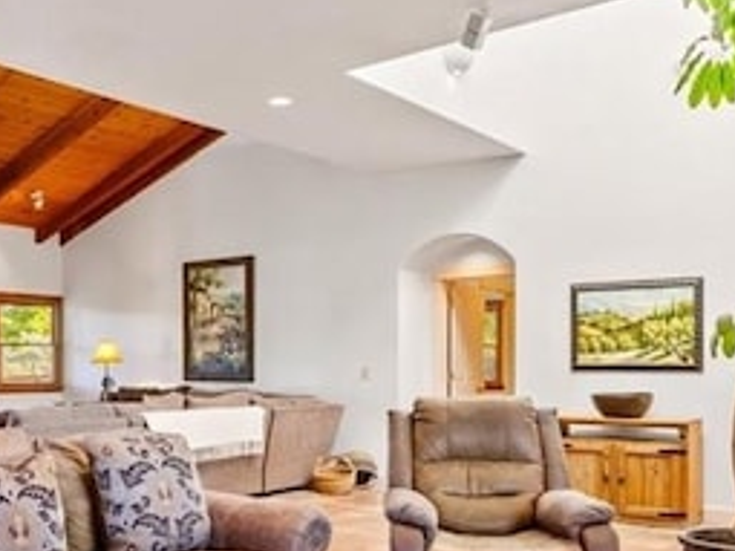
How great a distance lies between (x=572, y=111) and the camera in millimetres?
7301

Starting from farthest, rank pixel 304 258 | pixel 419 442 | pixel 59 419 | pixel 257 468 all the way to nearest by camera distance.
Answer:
1. pixel 304 258
2. pixel 257 468
3. pixel 59 419
4. pixel 419 442

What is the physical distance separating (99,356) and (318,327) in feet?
9.82

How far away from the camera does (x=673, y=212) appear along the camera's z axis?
685 centimetres

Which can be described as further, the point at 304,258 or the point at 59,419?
the point at 304,258

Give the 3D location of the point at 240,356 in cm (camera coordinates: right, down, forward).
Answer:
(-135, 86, 912)

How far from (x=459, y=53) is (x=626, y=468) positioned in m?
3.13

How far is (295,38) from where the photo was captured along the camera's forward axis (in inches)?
183

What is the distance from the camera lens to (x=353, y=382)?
8.34 meters

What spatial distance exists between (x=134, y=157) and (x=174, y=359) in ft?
7.66

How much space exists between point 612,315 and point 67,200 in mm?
6647

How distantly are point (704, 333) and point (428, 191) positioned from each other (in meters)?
2.62

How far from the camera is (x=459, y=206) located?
25.6 feet

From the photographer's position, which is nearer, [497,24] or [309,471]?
[497,24]

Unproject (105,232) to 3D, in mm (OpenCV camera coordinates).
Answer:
(-3251, -508, 10740)

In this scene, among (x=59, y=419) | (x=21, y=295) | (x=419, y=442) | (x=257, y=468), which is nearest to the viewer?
(x=419, y=442)

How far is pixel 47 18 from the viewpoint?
427 cm

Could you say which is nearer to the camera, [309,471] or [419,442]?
[419,442]

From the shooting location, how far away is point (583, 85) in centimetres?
728

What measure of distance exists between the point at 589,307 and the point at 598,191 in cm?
89

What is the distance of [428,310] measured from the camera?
8466 millimetres

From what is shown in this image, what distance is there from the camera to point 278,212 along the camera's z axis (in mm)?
9013

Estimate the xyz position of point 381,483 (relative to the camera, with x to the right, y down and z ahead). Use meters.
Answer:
(0.12, 1.94, 8.01)
